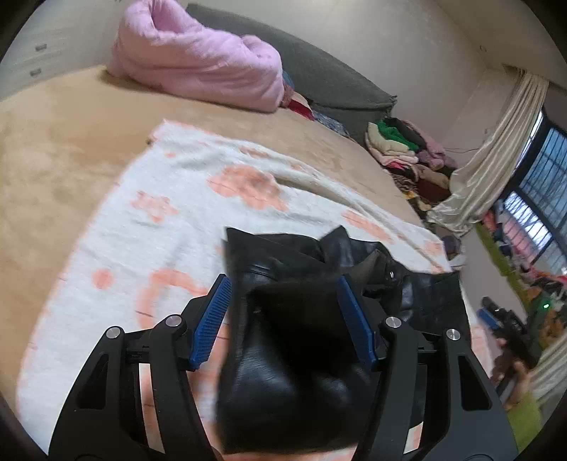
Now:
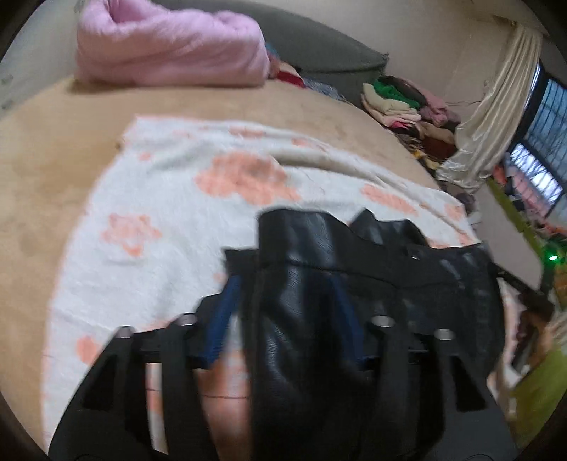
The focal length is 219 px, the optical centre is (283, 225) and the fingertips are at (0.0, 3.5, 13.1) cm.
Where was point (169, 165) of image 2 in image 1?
[189, 165]
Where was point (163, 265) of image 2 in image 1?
[177, 232]
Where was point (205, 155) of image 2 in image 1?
[218, 164]
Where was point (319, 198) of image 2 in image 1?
[304, 212]
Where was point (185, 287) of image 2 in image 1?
[192, 250]
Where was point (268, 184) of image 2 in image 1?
[264, 194]
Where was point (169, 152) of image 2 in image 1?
[190, 155]
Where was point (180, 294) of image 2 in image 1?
[187, 255]
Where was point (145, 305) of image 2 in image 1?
[160, 255]
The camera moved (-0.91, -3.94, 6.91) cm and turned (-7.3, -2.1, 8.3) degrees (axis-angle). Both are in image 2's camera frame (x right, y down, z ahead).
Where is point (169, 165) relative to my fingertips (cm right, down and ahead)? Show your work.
In image 1: (189, 165)
Lens distortion: too large to triangulate
Depth by eye ≈ 25.6 cm
Right of the camera ≈ -15.3 cm
Down from the camera ≈ -8.0 cm
Offset = (right, down, depth) - fingertips = (-15.3, -8.0, 25.6) - (0.0, 3.5, 13.1) = (-15.3, -11.5, 12.5) cm
Between the fingers? no
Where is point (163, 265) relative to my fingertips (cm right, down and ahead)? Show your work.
In image 1: (177, 232)
Lens distortion: noticeable, but triangulation still works here
Without the rotation = (177, 232) rotated by (7.3, 2.1, -8.3) degrees = (187, 219)
Parallax in y = 219 - 265 = -46 px
Pixels from centre = 219 - 225 = -6 px
Depth = (focal length * move down - pixels from centre * move ahead) / parallax = (219 * (-3.94) - (-6) * 6.91) / (-46) = (-862.86 - (-41.46)) / (-46) = -821.4 / (-46) = 17.9 cm
Right of the camera ≈ -11.2 cm
Down from the camera ≈ 3.7 cm
Offset = (right, down, depth) - fingertips = (-11.2, 3.7, 17.9) - (0.0, 3.5, 13.1) = (-11.2, 0.2, 4.8) cm
Between the fingers? no
